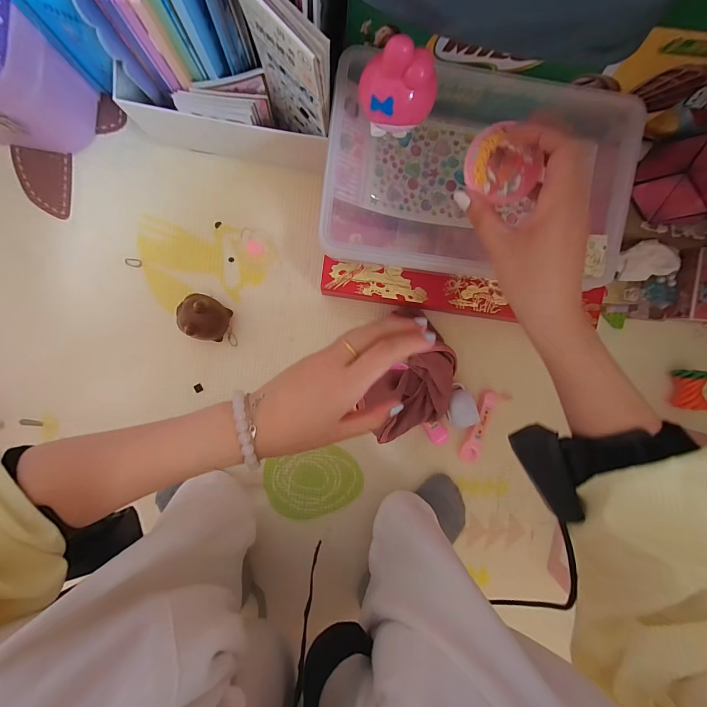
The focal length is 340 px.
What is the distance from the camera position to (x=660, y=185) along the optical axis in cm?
37.2

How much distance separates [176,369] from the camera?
1.415 feet

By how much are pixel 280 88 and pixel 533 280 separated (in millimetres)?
302

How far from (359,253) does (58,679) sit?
14.34 inches

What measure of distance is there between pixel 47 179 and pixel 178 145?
0.163 meters

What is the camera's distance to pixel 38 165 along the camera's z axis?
404 mm

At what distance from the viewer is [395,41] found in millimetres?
215

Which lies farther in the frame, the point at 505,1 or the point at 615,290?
the point at 615,290

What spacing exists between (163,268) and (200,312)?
93 millimetres

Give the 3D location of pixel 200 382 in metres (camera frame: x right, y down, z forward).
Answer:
(-0.202, 0.039, 0.447)

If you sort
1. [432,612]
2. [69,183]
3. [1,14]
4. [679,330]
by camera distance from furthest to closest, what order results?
[679,330]
[69,183]
[1,14]
[432,612]

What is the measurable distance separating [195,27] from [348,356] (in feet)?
0.977

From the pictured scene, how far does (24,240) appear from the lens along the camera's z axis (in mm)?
406

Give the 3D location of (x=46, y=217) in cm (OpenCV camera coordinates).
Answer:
(-36.9, -16.3, 40.7)

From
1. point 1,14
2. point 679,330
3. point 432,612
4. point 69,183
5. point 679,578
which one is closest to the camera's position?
point 679,578

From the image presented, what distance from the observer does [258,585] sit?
48.0cm

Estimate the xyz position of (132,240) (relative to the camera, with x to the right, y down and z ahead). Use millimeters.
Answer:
(-273, -139, 419)

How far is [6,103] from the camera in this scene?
12.36 inches

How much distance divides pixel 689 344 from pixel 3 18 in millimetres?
841

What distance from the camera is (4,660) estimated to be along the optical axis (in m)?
0.138

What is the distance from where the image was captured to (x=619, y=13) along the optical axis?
20.2 cm

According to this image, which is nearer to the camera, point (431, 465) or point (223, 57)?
point (223, 57)

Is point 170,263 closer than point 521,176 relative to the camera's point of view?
No
